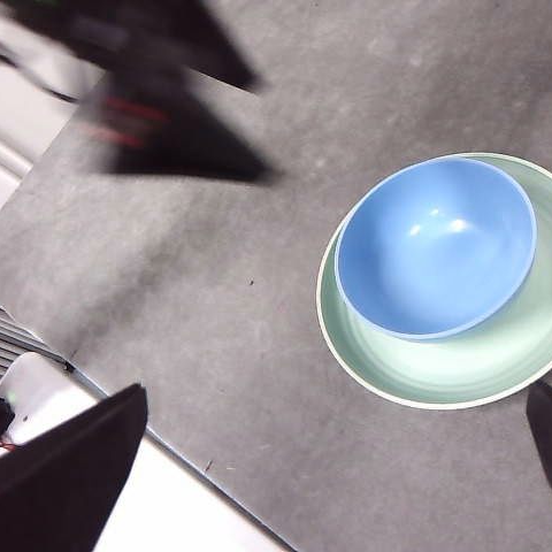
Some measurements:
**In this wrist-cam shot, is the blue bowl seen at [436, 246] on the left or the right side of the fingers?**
For the blue bowl seen at [436, 246], it's right.

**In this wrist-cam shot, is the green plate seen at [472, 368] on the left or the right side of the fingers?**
For the green plate seen at [472, 368], it's right.

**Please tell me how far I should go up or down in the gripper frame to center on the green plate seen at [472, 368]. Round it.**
The gripper should go 11 centimetres down.

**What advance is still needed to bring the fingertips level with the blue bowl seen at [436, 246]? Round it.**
Approximately 28 centimetres.

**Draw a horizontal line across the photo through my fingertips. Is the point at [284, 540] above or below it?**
The point at [284, 540] appears below the fingertips in the photo.

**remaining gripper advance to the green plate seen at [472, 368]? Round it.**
20 centimetres or so.

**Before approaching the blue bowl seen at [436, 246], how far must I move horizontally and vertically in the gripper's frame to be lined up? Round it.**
Move 8 centimetres right and 5 centimetres down.

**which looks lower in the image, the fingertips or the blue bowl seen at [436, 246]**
The fingertips are lower in the image.

